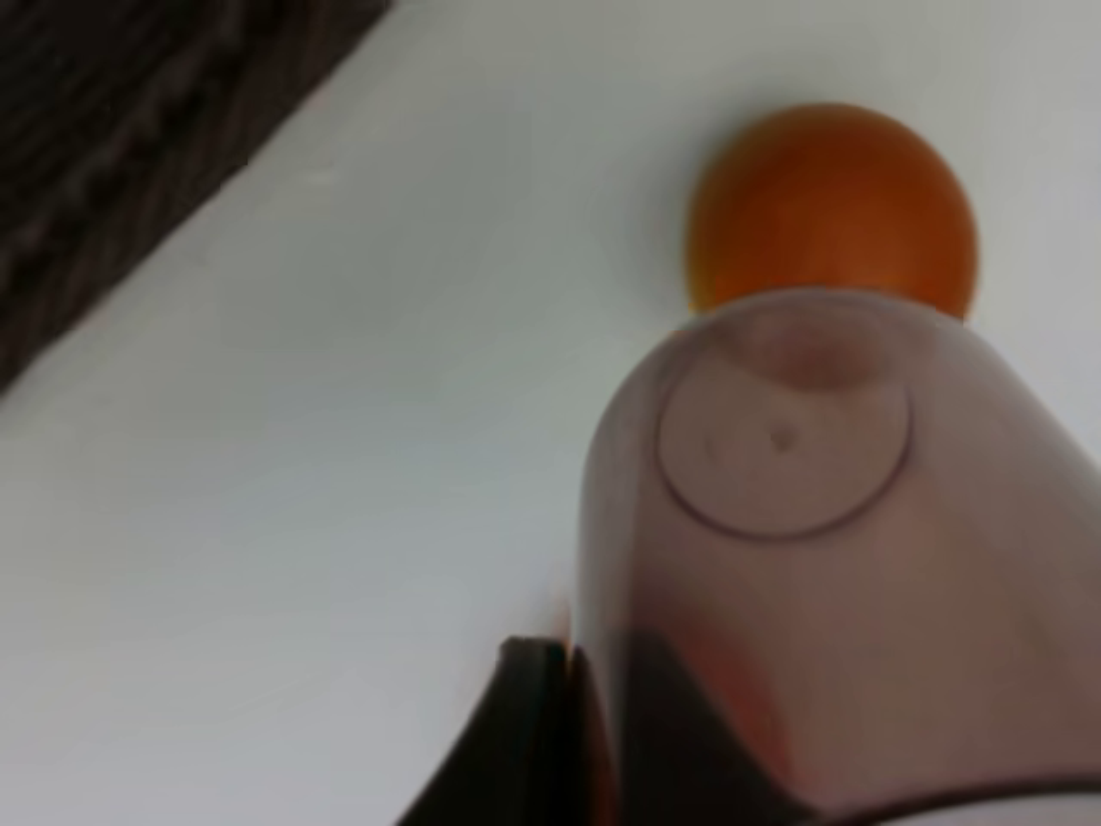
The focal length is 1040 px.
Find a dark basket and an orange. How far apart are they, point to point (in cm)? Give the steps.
Dark basket: at (123, 123), depth ≈ 25.7 cm
Orange: at (833, 207), depth ≈ 21.8 cm
Gap across the image ≈ 16.5 cm
Depth gap = 25.7 - 21.8 = 3.9 cm
Straight-line distance = √(gap across the image² + depth gap²) = √(16.5² + 3.9²) = 17.0 cm
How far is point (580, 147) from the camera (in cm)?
26.5
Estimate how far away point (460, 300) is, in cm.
27.7
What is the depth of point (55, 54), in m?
0.254
